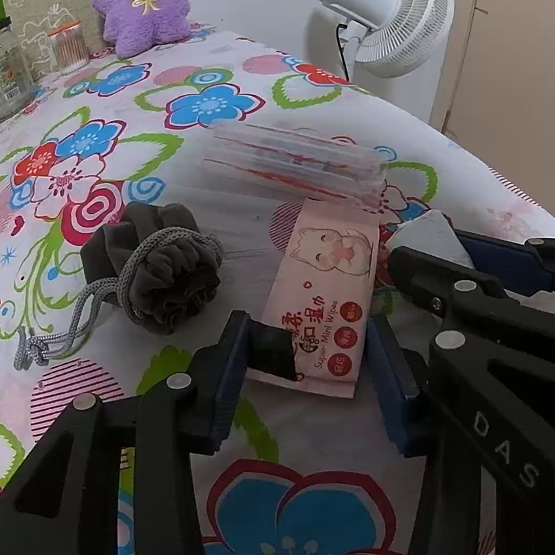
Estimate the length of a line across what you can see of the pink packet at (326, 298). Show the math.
Actual span ≈ 3.9 cm
Endpoints: (272, 287), (368, 307)
Apparent span = √((368 − 272)² + (307 − 287)²) = 98 px
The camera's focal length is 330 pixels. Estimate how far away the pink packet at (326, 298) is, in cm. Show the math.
Distance = focal length × actual span / apparent span = 330 × 3.9 / 98 = 13.1 cm
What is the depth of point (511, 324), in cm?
6.4
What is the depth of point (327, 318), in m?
0.12
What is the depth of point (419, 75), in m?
1.01
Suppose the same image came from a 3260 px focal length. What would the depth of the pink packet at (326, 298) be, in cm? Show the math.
Distance = focal length × actual span / apparent span = 3260 × 3.9 / 98 = 129.7 cm
